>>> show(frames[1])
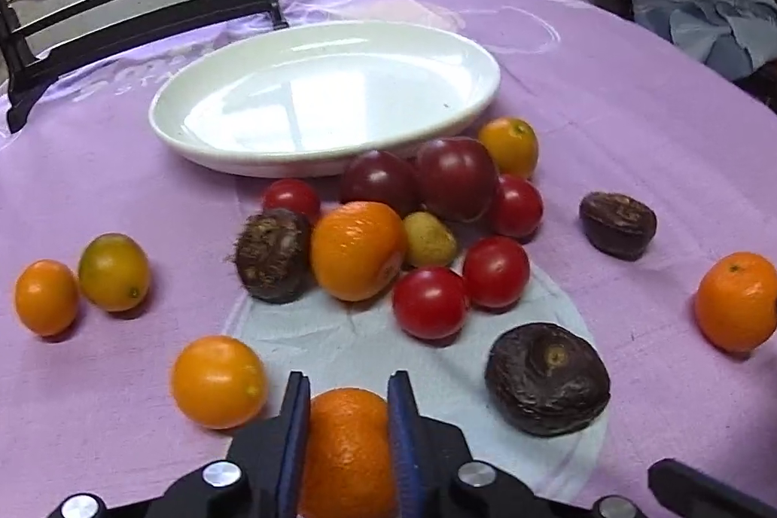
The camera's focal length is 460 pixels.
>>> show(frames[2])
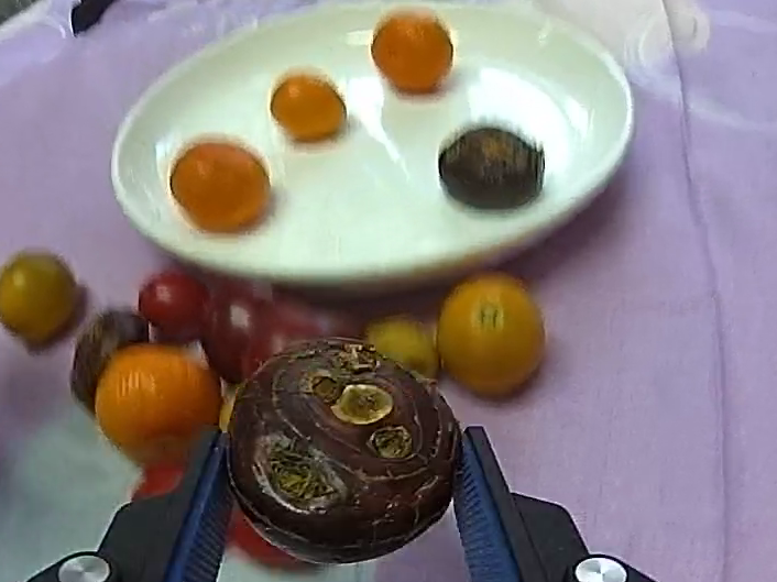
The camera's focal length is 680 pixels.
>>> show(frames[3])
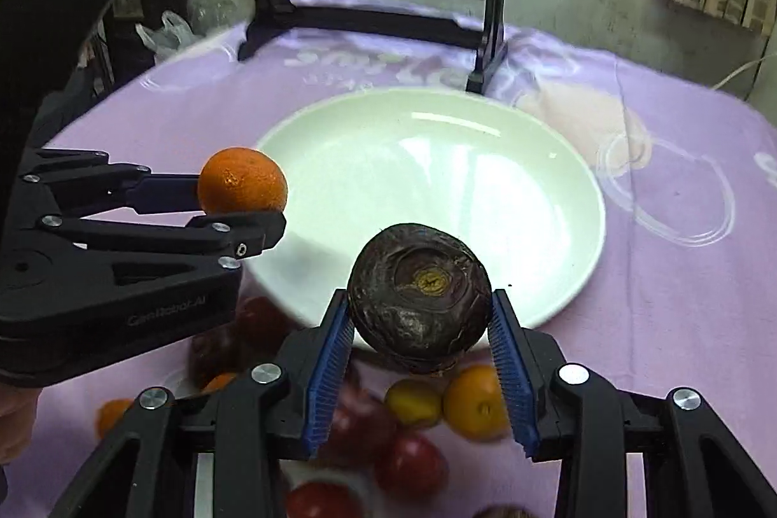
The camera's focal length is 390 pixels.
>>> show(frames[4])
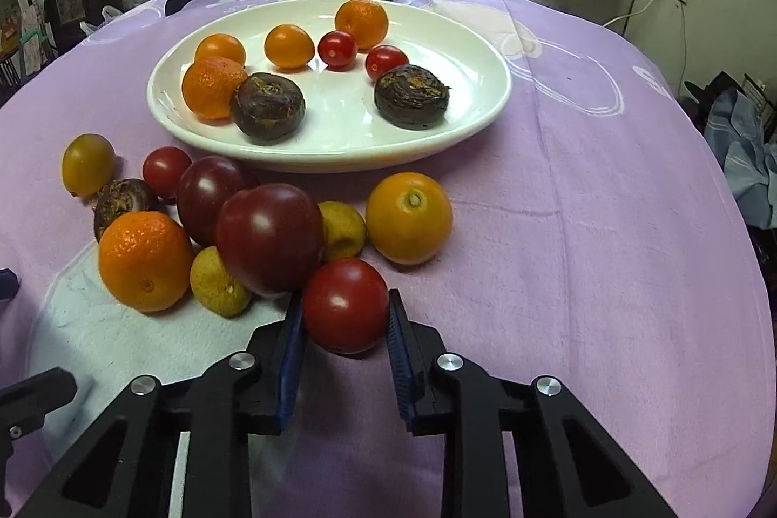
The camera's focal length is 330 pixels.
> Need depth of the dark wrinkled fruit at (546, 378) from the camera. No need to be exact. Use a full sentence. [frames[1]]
In camera coordinates, the dark wrinkled fruit at (546, 378) has a depth of 15 cm.
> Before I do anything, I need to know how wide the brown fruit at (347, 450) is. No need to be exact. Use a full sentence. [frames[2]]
The brown fruit at (347, 450) is approximately 4 cm in width.
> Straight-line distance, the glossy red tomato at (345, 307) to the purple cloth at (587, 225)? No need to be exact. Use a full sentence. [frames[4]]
The direct distance between the glossy red tomato at (345, 307) and the purple cloth at (587, 225) works out to 15 cm.
